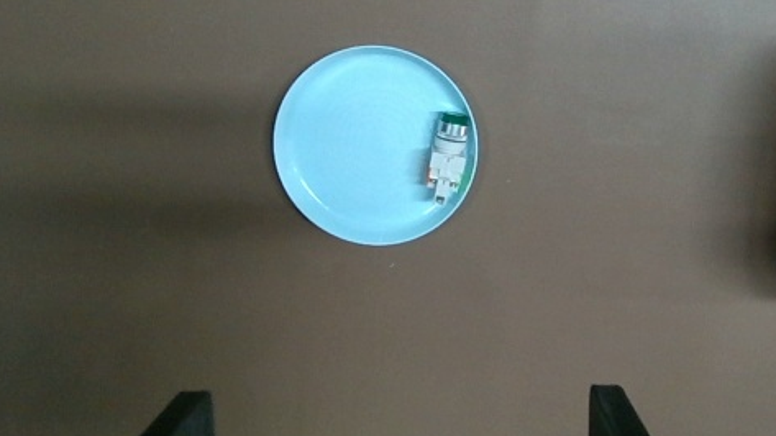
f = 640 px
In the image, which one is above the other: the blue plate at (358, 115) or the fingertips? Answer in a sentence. The blue plate at (358, 115) appears above the fingertips in the image.
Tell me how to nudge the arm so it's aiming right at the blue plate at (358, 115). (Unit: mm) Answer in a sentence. Getting the TCP in line with the blue plate at (358, 115) takes 70 millimeters to the left and 68 millimeters up.
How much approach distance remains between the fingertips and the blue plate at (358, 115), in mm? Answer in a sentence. Moving straight along its axis, the tool tip reaches the level of the blue plate at (358, 115) after 426 millimeters.
